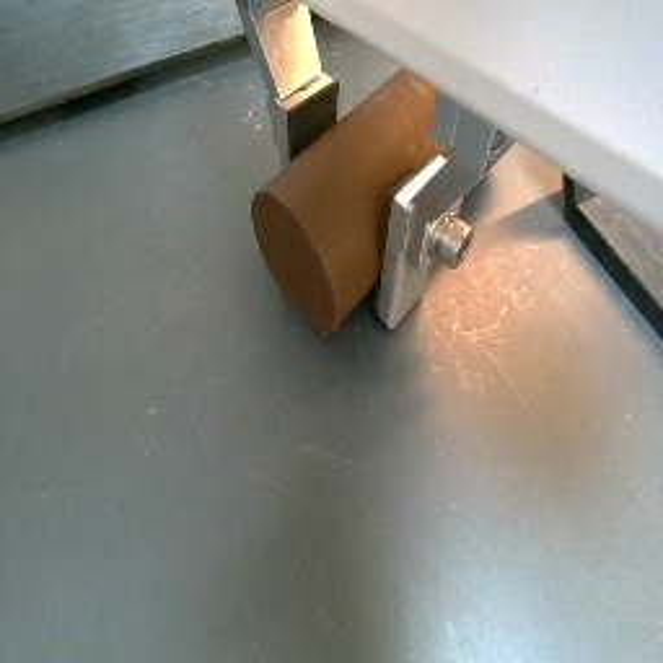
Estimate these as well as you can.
I'd like to know which is nearer the camera: the spot at pixel 143,29 or the spot at pixel 609,337. Answer: The spot at pixel 609,337
Which is closer: the spot at pixel 94,498, the spot at pixel 591,221? Answer: The spot at pixel 94,498
Give an estimate of the distance between the spot at pixel 591,221 and the spot at pixel 143,29. A rough figure will do. Don't use digits. Answer: Twenty-two centimetres
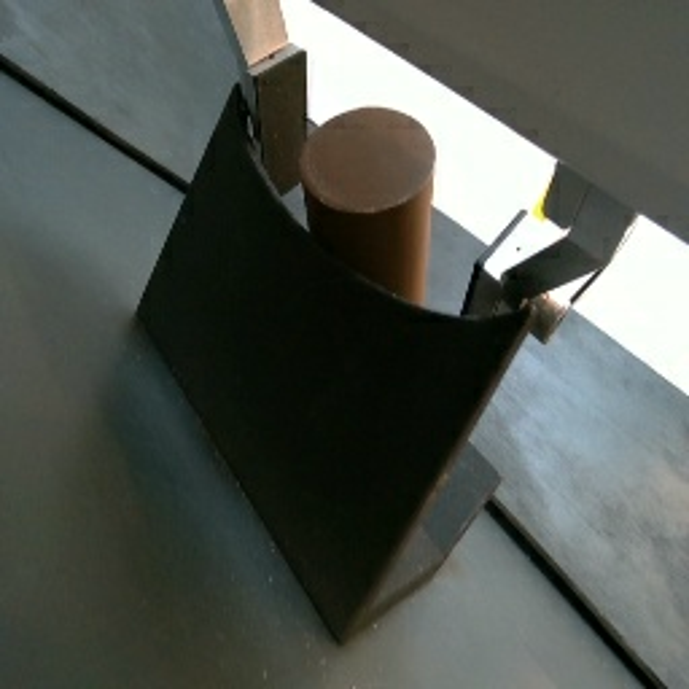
I'd like to know which is nearer the camera: the spot at pixel 125,582 or the spot at pixel 418,213. Answer: The spot at pixel 125,582
Which is closer: the spot at pixel 394,235, the spot at pixel 160,122? Answer: The spot at pixel 394,235
Give an estimate of the distance between the spot at pixel 394,235 and the spot at pixel 518,149. A rough figure will do. Don't use digits. Answer: Fifty-two centimetres
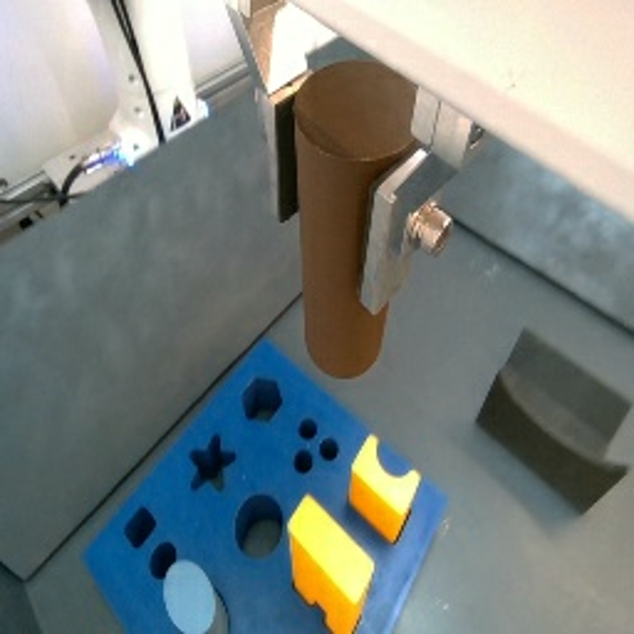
I'd like to know which is nearer the camera: the spot at pixel 224,449 or the spot at pixel 560,385. Answer: The spot at pixel 224,449
Which is closer: the spot at pixel 417,508, the spot at pixel 196,281? Answer: The spot at pixel 417,508
Give an estimate of the distance between the spot at pixel 417,508 and the spot at pixel 607,526. A rough figure will do. Don't use digits. Answer: Twenty-one centimetres
